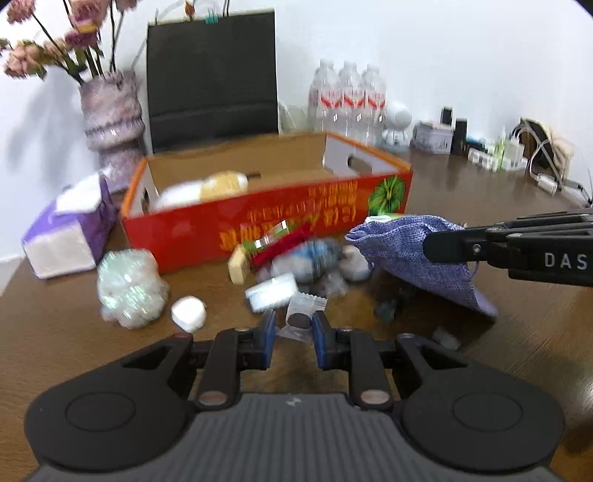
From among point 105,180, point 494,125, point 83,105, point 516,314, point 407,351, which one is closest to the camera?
point 407,351

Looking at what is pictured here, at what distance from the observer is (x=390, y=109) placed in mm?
619

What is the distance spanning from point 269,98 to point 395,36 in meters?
0.438

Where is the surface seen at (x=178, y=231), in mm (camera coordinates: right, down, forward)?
(-107, -17, 240)

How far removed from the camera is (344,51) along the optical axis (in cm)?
55.4

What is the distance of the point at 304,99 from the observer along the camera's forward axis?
607 mm

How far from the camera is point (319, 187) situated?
0.272 meters

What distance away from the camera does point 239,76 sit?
0.445 meters

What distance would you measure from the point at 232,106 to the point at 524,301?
55.4 centimetres

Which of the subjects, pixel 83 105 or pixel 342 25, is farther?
pixel 342 25

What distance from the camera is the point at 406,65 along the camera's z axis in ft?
1.983

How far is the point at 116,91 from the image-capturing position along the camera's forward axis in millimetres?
376

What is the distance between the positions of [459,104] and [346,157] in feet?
2.057

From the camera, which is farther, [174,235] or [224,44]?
[224,44]

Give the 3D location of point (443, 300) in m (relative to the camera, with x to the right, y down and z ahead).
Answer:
(0.137, 0.047, 0.226)

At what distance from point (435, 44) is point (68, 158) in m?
1.062

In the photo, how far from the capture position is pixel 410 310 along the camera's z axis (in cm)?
21.9

